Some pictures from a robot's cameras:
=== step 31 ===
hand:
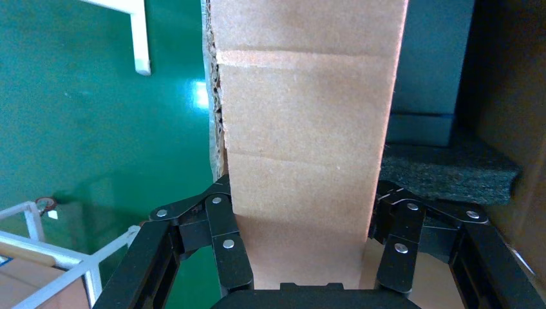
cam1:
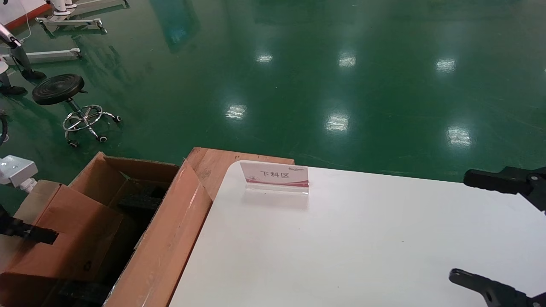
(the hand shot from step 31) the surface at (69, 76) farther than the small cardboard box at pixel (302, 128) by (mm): 1314
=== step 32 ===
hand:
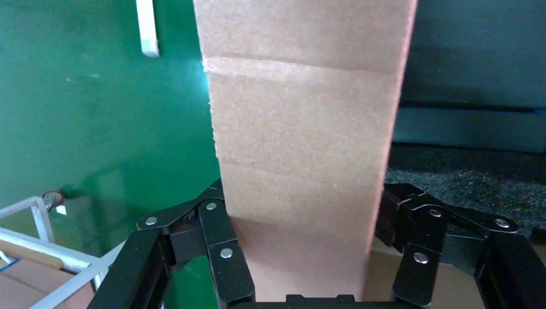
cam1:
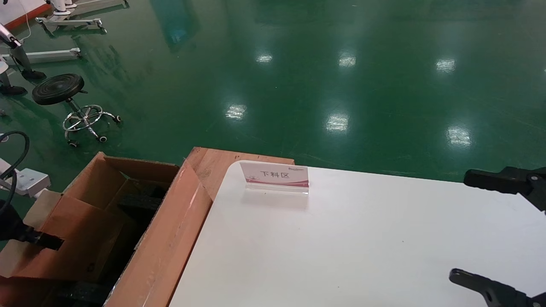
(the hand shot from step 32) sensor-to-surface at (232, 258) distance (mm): 94
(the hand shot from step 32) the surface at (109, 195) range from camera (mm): 1684
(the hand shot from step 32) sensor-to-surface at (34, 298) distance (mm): 951
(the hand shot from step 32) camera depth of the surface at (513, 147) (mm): 295
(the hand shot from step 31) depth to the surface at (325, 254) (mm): 121
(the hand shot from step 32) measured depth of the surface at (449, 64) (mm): 309
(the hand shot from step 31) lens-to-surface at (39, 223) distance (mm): 1574
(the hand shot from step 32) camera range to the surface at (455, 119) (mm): 310
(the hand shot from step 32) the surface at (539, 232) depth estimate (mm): 260
